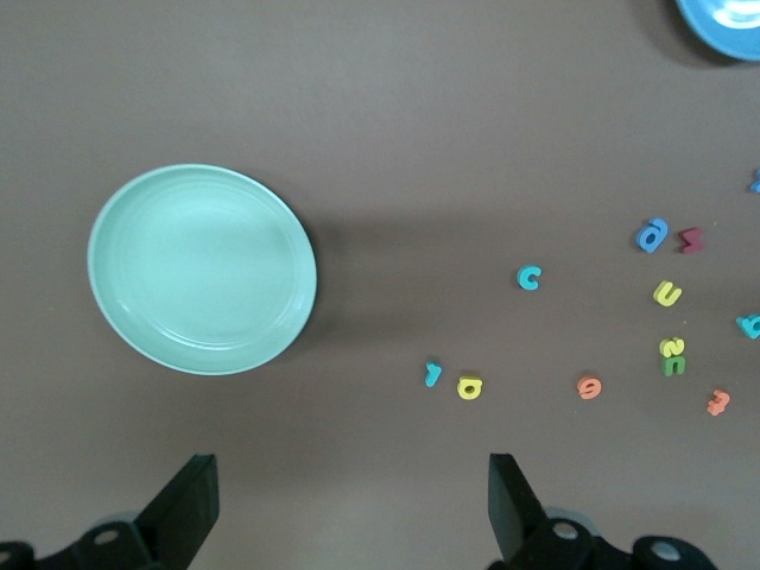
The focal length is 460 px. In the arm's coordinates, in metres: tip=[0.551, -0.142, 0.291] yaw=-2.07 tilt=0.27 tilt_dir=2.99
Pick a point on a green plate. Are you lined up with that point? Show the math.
Green plate: pixel (203, 270)
Where the gripper would land: (343, 250)
Error right in the image ≈ -0.132 m
Error up in the image ≈ -0.011 m
Image right, in the arm's axes = (cos(yaw), sin(yaw)) = (cos(-2.07), sin(-2.07)) = (-0.479, -0.878)
Image up, in the arm's axes = (-sin(yaw), cos(yaw)) = (0.878, -0.479)
Move = error right × image right + error up × image up = -0.132 × (-0.479, -0.878) + (-0.011) × (0.878, -0.479) = (0.054, 0.121) m
Goal = tip + move = (0.551, -0.142) + (0.054, 0.121) = (0.605, -0.021) m
Length of the move = √(0.054² + 0.121²) = 0.133 m
Lined up (within 0.02 m)? 0.133 ≥ 0.02, so no
